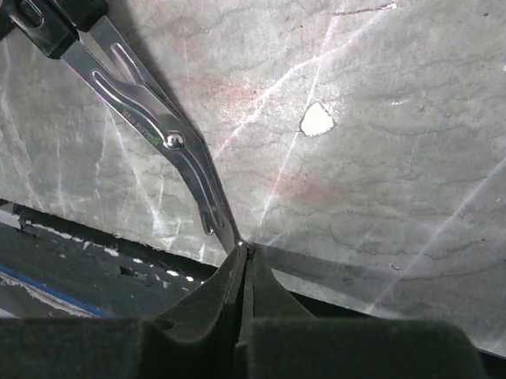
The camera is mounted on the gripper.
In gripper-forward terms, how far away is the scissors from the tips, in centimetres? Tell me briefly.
4.3 cm from the fingertips.

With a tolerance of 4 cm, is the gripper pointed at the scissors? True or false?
False

